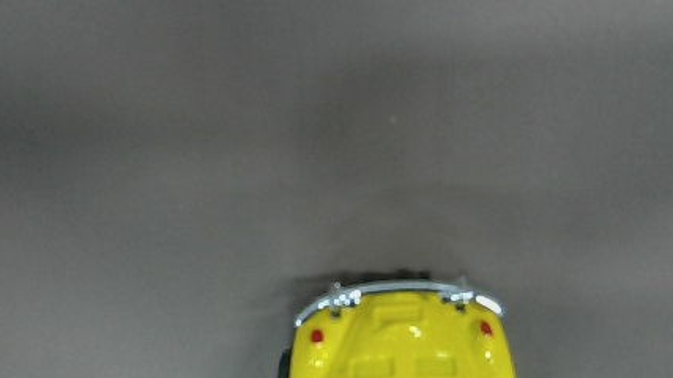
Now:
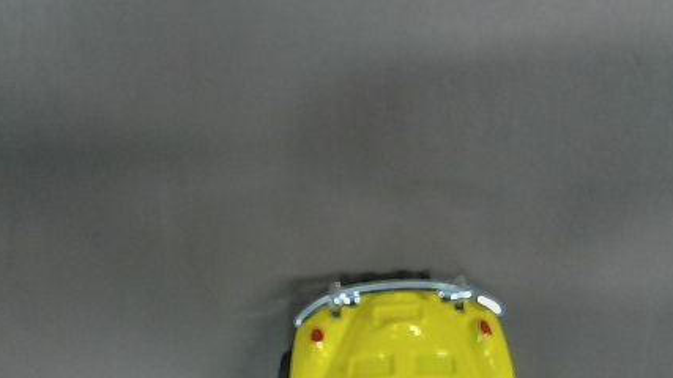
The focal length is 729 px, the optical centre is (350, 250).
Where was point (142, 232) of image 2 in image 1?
out of view
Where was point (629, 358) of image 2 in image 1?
out of view
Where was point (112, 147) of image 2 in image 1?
out of view
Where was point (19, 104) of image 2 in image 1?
out of view
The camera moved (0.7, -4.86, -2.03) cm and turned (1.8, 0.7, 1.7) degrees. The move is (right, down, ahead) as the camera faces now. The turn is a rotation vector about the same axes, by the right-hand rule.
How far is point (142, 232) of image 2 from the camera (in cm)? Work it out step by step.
Same point in image 1: out of view, so can't triangulate
Depth ≈ 15.1 cm
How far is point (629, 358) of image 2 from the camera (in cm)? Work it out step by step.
Same point in image 1: out of view, so can't triangulate
Depth ≈ 16.0 cm
